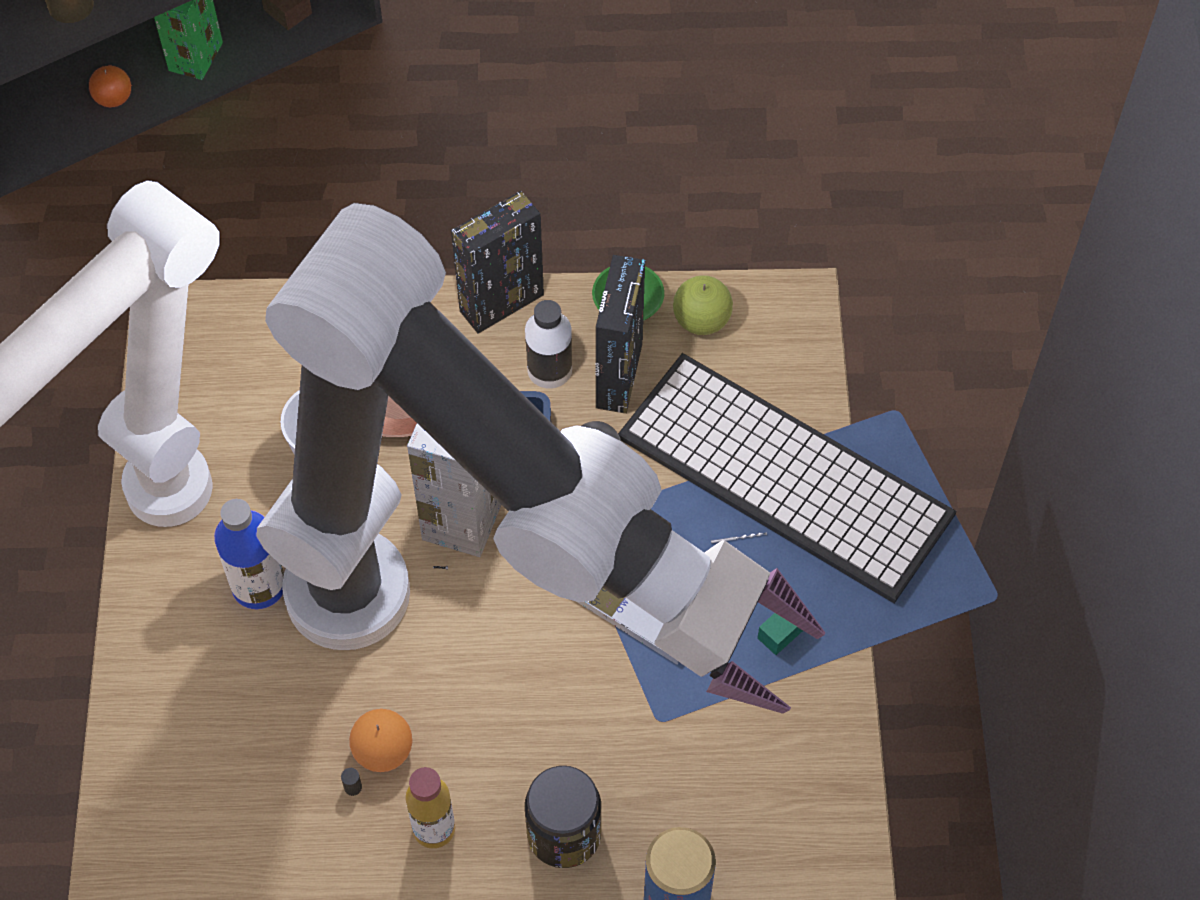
Q1. What's the distance to the bottle near column 430, row 808 from the camera position?
A1. about 2.04 meters

Q2. Under 1 meter from the camera, the keyboard near column 788, row 477?
A2. no

Q3. Quick check: how far is the point at column 644, row 471 from the keyboard near column 788, row 477?
A3. about 0.57 meters

Q4. distance from the bottle near column 430, row 808 to the box near column 498, row 261?
A4. about 0.63 meters

Q5. How far away from the viewer does the box near column 498, row 261 sit?
A5. about 2.33 meters

Q6. How do the point at column 644, row 471 and the point at column 810, row 94 compare, which is closer to the camera?
A6. the point at column 644, row 471

Q7. How far is the point at column 783, row 413 from me, looking through this camera?
A7. about 2.36 meters

Q8. How far from the camera would you say the point at column 98, row 588 is?
A8. about 3.21 meters

